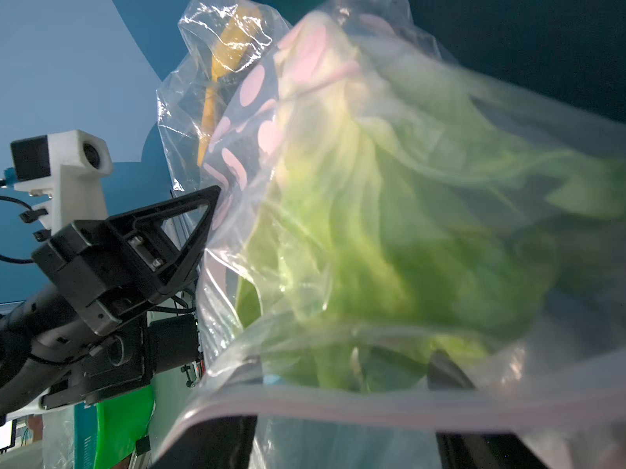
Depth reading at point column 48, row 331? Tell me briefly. Somewhere near 18.6 centimeters.
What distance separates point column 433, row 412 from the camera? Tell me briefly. Approximately 8.7 centimeters.
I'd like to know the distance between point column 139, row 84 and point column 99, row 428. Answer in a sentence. I get 60.7 centimeters.
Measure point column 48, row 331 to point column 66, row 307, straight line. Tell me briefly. About 1.9 centimeters apart.
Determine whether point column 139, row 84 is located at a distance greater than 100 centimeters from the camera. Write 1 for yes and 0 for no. 0
